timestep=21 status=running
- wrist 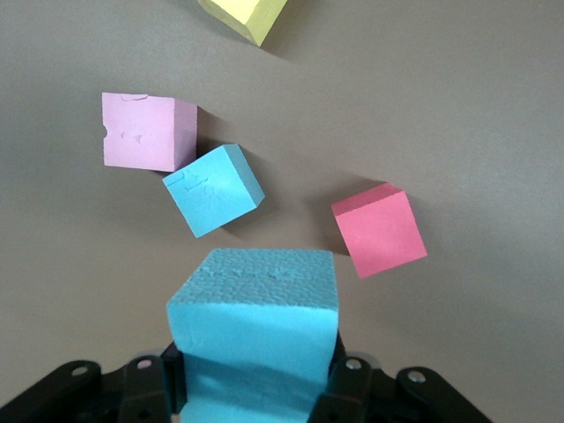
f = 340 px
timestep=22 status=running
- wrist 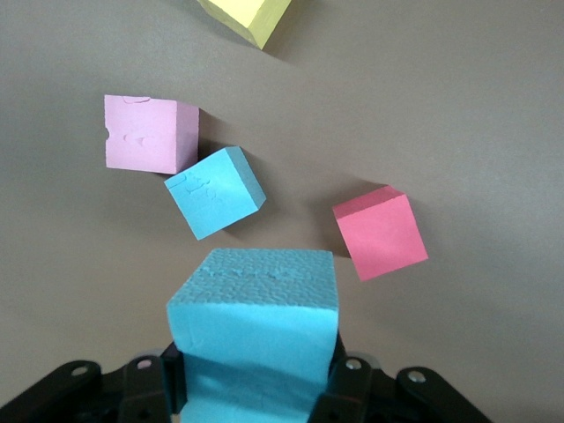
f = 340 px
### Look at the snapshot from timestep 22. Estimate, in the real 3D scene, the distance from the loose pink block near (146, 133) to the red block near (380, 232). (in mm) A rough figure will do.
210 mm

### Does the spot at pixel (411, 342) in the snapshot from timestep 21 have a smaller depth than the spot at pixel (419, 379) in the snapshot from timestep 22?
No

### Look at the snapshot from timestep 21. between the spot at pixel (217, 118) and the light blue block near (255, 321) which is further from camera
The spot at pixel (217, 118)

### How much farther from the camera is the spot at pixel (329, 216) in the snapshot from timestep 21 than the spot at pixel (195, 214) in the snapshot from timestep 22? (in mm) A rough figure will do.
50 mm

